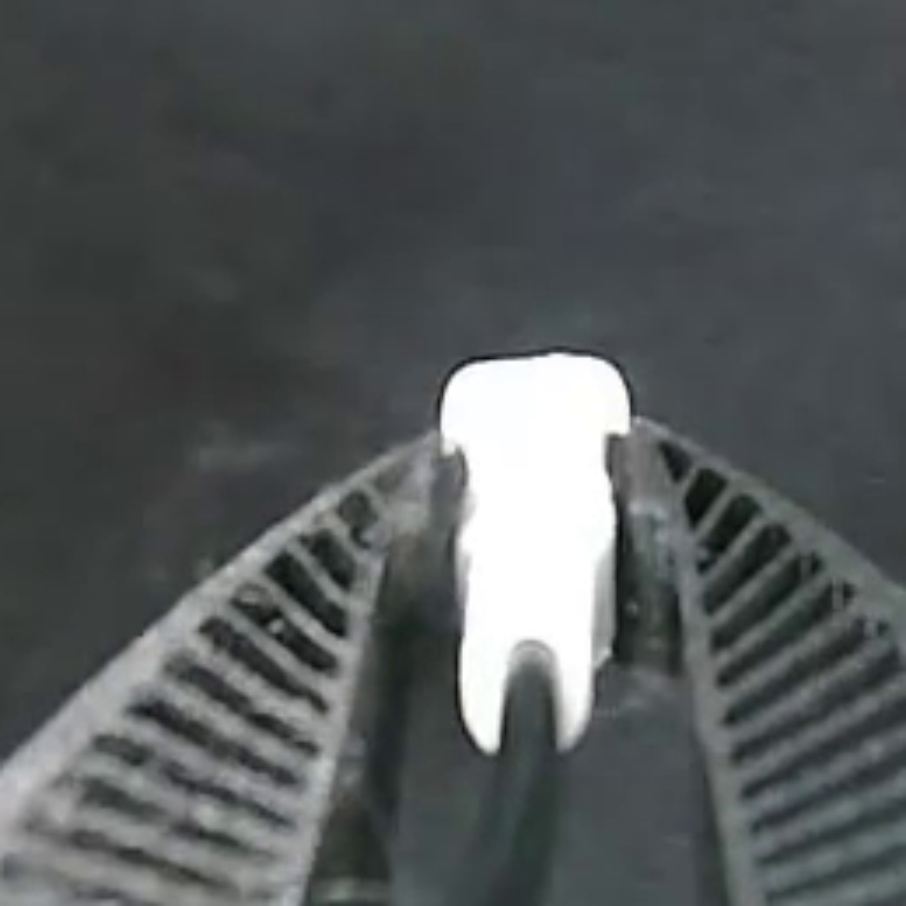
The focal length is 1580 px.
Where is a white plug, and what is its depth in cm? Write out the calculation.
Location: (526, 421)
Opposite edges: (454, 555), (612, 548)
Apparent span = sqrt((612 - 454)^2 + (555 - 548)^2) = 158 px
Real span ≈ 1.2 cm
Distance = focal length * real span / apparent span = 1580 * 1.2 / 158 = 12.0 cm
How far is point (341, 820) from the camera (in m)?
0.09
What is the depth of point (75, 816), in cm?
8.6
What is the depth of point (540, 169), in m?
0.22
